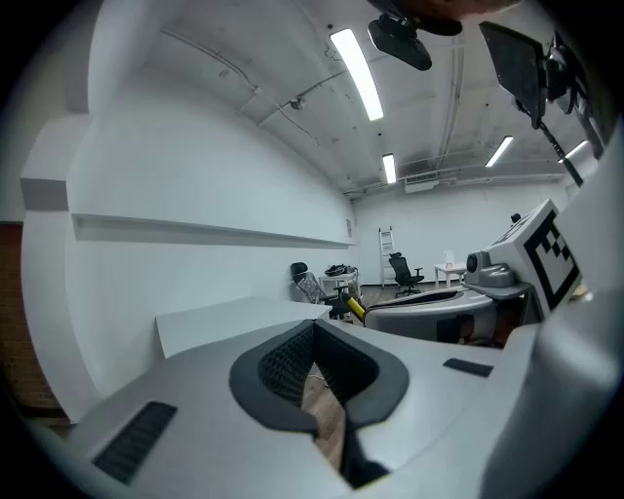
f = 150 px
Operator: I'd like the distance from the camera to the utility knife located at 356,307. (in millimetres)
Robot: Approximately 134 millimetres.
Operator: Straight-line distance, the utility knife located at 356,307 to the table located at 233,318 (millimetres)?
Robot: Approximately 1064 millimetres.
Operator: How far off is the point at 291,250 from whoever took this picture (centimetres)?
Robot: Approximately 220.3 centimetres.
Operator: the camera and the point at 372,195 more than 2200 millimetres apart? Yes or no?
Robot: Yes.
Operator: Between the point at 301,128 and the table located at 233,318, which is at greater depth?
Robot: The point at 301,128.
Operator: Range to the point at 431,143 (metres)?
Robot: Approximately 2.253 metres.
